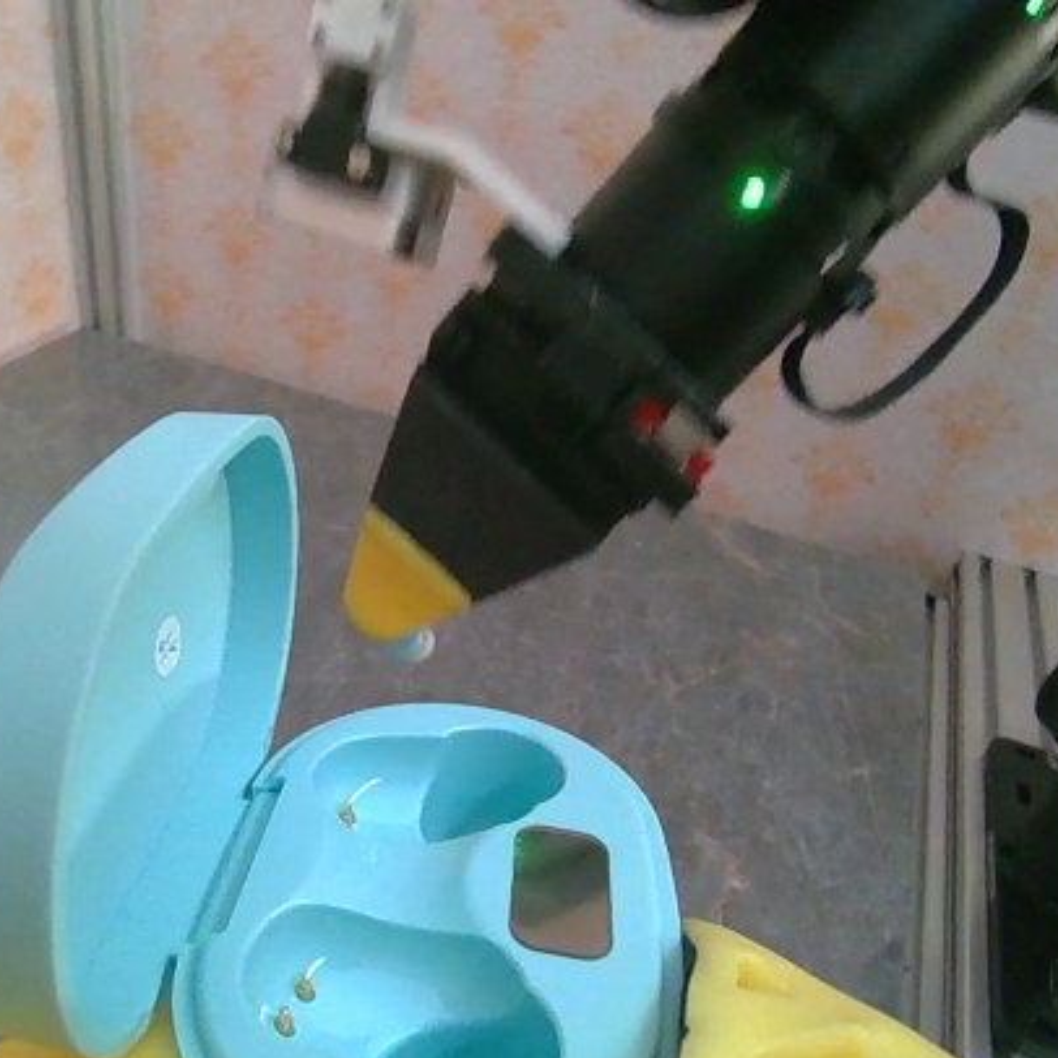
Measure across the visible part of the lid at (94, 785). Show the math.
True size ≈ 4.6 cm
Edge pixels: (28, 1038), (192, 416)
Apparent size = √((192 − 28)² + (1038 − 416)²) = 643 px
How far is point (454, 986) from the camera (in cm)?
8.0
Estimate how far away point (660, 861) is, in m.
0.09
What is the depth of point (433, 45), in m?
0.69
